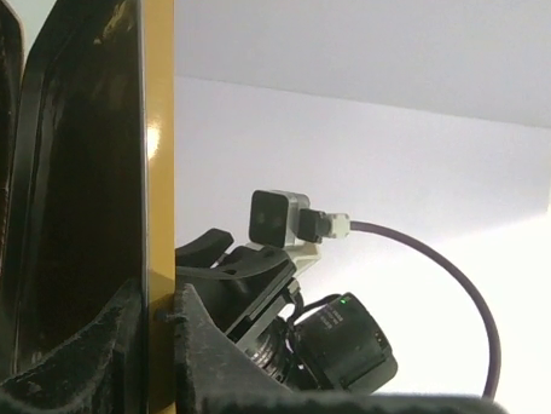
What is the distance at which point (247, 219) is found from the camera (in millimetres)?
819

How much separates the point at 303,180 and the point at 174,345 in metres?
0.777

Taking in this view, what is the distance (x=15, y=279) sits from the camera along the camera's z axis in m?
0.214

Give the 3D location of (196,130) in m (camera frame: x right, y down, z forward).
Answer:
(-0.126, -0.120, 0.816)

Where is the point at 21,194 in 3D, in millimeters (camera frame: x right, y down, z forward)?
(-113, -6, 218)

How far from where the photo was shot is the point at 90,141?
6.40 inches

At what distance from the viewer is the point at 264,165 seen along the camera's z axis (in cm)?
84.4

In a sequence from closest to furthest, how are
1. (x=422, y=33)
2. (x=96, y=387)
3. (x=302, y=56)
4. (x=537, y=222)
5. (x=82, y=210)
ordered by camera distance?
(x=96, y=387) < (x=82, y=210) < (x=422, y=33) < (x=302, y=56) < (x=537, y=222)

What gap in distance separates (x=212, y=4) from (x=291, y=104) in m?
0.283

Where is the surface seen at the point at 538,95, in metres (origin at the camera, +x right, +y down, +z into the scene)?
(0.386, -0.166, 0.866)

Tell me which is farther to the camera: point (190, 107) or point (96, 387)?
point (190, 107)

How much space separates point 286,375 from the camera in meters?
0.380

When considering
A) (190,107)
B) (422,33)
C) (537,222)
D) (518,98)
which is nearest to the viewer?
(422,33)

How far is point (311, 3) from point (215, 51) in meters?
0.173

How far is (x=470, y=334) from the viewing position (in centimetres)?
90.3

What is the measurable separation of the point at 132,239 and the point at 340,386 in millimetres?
297

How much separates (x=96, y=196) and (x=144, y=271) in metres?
0.045

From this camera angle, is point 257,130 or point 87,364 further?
point 257,130

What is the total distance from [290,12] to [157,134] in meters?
0.555

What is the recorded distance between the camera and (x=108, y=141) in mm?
149

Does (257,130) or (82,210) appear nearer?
(82,210)

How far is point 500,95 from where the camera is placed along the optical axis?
870 mm

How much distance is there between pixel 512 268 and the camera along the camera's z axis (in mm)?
971
